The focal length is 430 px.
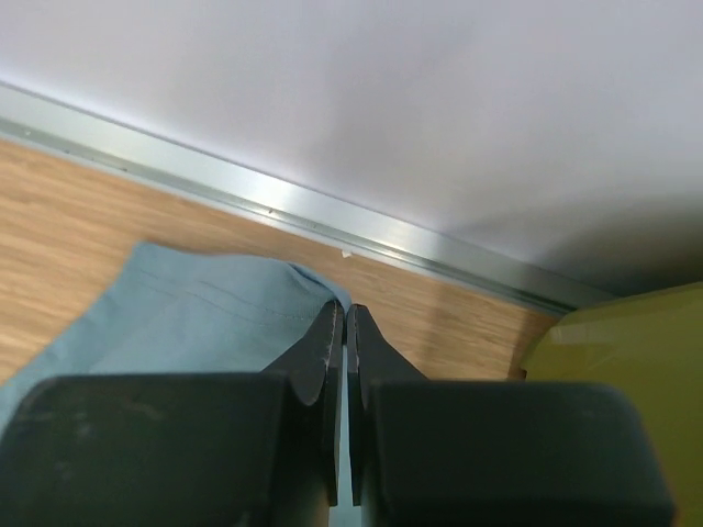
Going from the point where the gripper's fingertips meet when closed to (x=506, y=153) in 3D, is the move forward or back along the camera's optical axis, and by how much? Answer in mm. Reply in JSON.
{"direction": "forward", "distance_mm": 49}

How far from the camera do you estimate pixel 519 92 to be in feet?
0.525

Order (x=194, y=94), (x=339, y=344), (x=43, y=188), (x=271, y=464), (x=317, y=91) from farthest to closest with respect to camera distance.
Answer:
(x=43, y=188), (x=194, y=94), (x=317, y=91), (x=339, y=344), (x=271, y=464)

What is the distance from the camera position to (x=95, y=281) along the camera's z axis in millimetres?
249

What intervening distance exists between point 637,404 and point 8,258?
1.075 feet

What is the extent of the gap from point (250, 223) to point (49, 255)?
0.116 meters

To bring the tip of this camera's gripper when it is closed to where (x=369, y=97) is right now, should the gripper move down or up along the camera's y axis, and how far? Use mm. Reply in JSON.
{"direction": "up", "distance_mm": 90}

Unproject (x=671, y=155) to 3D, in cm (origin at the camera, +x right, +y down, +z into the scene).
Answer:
(12.8, -4.3, 17.1)

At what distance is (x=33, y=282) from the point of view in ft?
0.796

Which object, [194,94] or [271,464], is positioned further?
[194,94]

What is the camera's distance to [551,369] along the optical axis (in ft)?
0.818

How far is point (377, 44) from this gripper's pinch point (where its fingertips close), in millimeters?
98

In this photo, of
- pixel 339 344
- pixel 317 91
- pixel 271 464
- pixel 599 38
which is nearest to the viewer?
pixel 271 464

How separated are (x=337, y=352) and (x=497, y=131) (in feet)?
0.434

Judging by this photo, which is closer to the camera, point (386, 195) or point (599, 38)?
point (599, 38)

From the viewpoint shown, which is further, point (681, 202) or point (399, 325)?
point (399, 325)

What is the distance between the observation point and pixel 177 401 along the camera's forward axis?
34 mm

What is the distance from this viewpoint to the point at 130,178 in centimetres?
26.9

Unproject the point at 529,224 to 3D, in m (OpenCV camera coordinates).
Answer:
(0.108, -0.024, 0.263)

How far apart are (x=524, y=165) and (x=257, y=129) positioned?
14.2 cm

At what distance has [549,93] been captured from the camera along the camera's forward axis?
0.512ft

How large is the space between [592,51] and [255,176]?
20.1cm

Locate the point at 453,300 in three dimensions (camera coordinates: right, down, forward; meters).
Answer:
(0.068, 0.025, 0.293)

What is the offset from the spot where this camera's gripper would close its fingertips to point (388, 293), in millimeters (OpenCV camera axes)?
(26, 2, 136)

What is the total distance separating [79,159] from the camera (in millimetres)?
263

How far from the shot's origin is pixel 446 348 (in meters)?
0.286
